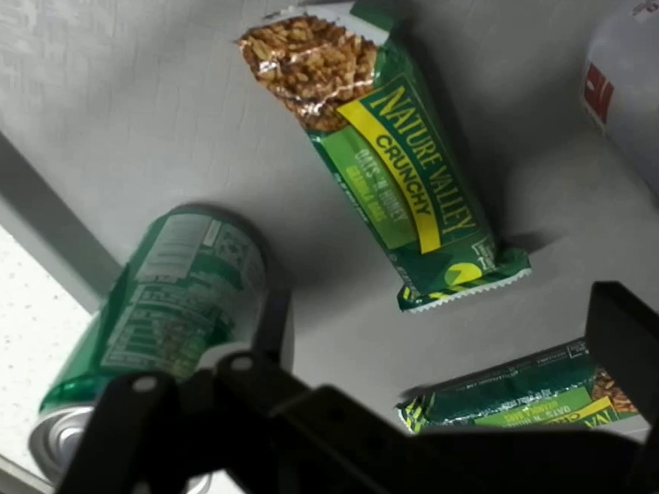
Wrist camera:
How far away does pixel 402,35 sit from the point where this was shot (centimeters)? Pixel 402,35 sits 18.5cm from the camera.
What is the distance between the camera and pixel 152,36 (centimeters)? The camera is separated from pixel 152,36 by 19.4cm.
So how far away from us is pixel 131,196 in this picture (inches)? Seen from the camera, pixel 131,196 lies at a depth of 9.2in.
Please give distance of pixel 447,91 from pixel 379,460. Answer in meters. Measured point to point, pixel 447,91 and pixel 379,460 are 0.148m apart.
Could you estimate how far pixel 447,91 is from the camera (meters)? From the lens, pixel 447,91 is about 0.194m away.
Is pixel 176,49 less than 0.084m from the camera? No.
